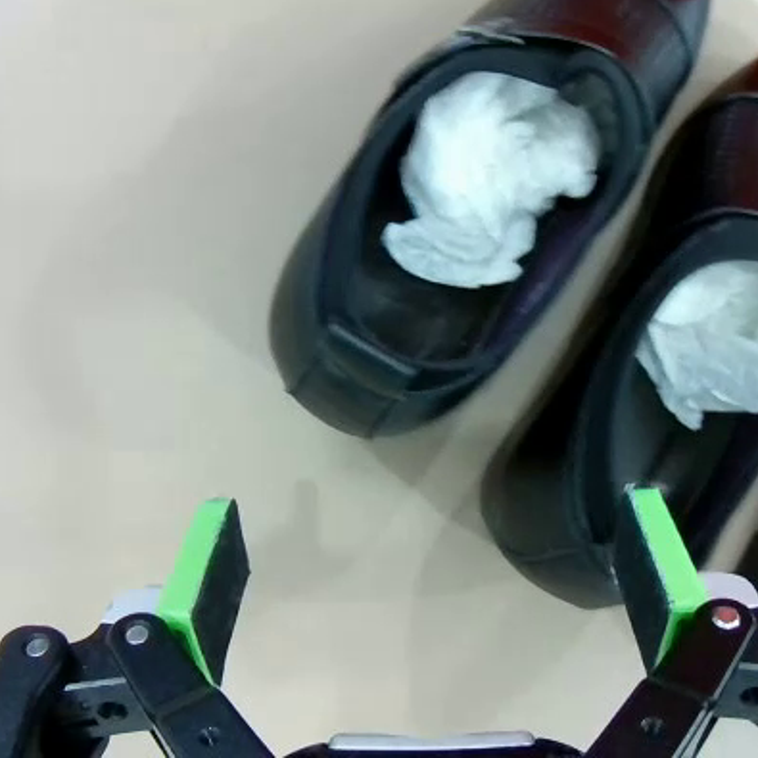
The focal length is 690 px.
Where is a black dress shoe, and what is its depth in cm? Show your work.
Location: (379, 346)
Edges: (391, 98), (591, 241)
Size in the image = √((591 - 391)² + (241 - 98)²) = 246 px
True size ≈ 7.3 cm
Depth = focal length × true size / size in the image = 690 × 7.3 / 246 = 20.5 cm
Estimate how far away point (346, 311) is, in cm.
18.5
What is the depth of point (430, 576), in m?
0.25
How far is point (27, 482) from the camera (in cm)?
23.3
